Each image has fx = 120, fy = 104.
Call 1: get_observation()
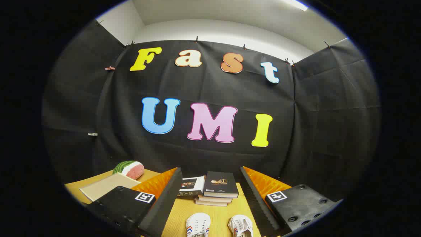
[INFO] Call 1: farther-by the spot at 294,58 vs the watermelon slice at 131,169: 64.3 centimetres
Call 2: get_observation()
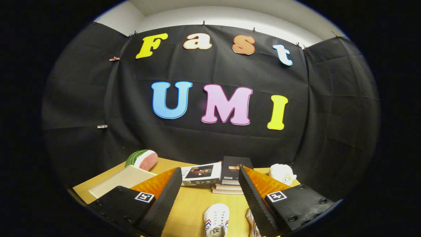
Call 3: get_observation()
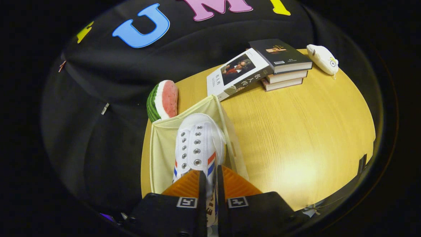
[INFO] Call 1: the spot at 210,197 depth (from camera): 43.0 centimetres
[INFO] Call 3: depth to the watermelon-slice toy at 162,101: 47.2 centimetres
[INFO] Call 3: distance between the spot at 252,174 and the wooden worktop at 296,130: 20.5 centimetres
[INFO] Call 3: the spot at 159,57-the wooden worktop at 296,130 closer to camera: the wooden worktop at 296,130
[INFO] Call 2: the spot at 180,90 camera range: 87.4 centimetres
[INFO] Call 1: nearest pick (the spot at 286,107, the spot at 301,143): the spot at 301,143
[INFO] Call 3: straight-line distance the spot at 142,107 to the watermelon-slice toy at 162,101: 60.9 centimetres
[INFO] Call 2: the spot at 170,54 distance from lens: 85.0 centimetres
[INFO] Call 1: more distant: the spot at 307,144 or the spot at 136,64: the spot at 136,64
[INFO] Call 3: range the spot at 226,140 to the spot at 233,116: 24.6 centimetres
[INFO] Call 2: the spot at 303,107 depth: 85.6 centimetres
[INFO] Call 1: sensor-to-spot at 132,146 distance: 84.7 centimetres
